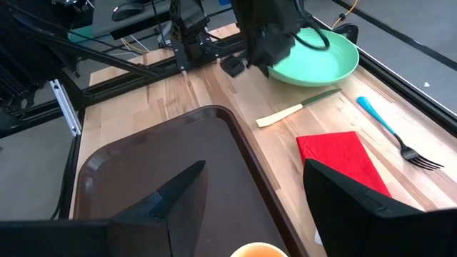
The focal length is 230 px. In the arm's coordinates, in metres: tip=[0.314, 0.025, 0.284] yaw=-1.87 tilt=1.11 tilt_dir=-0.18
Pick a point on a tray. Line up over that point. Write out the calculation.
Tray: at (143, 186)
Spot straight below the gripper: below the picture
Gap right in the picture ≈ -0.262 m
Gap up in the picture ≈ 0.167 m
Picture right, in the arm's axes = (cos(yaw), sin(yaw)) = (cos(-1.87), sin(-1.87)) = (-0.295, -0.956)
Picture up, in the arm's axes = (-sin(yaw), cos(yaw)) = (0.956, -0.295)
Move = gap right × picture right + gap up × picture up = -0.262 × (-0.295, -0.956) + 0.167 × (0.956, -0.295) = (0.237, 0.201) m
Target = tip + move = (0.314, 0.025) + (0.237, 0.201) = (0.551, 0.226) m
Length of the move = √(0.237² + 0.201²) = 0.311 m
Lined up already (within 0.02 m)? 0.311 ≥ 0.02, so no
